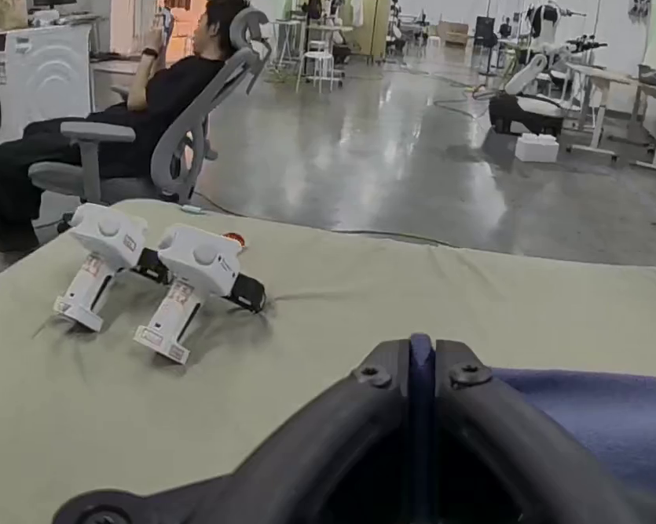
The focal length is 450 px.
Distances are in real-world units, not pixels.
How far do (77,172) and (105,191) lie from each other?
114 mm

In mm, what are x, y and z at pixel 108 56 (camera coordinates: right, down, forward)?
(-3628, -2952, 6090)

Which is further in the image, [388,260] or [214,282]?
[388,260]

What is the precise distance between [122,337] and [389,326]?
1.438ft

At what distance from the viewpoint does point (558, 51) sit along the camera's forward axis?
10.431 ft

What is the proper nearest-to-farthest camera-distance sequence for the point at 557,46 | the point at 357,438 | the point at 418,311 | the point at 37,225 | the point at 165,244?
1. the point at 357,438
2. the point at 165,244
3. the point at 418,311
4. the point at 37,225
5. the point at 557,46

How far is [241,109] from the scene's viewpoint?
13.817 ft

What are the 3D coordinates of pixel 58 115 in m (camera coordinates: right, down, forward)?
(-1.480, -0.669, 2.062)

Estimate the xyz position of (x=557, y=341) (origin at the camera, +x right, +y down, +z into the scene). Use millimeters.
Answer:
(379, 153, 691)

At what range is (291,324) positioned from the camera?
749 millimetres

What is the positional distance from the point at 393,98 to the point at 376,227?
3.169 meters

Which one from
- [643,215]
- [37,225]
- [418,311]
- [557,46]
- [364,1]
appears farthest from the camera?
[364,1]

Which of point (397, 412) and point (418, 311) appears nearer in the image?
point (397, 412)

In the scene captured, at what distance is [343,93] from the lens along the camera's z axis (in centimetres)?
490.6

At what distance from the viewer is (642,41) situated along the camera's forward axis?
13.204ft

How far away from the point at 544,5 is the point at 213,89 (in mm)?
3209

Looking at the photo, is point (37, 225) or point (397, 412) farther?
point (37, 225)

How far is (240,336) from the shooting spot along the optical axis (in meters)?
0.717

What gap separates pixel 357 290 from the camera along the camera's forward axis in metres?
0.833

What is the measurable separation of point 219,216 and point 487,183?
2.120 m

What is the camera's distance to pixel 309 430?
81mm

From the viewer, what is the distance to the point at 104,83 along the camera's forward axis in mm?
5141

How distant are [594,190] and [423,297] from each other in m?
2.459
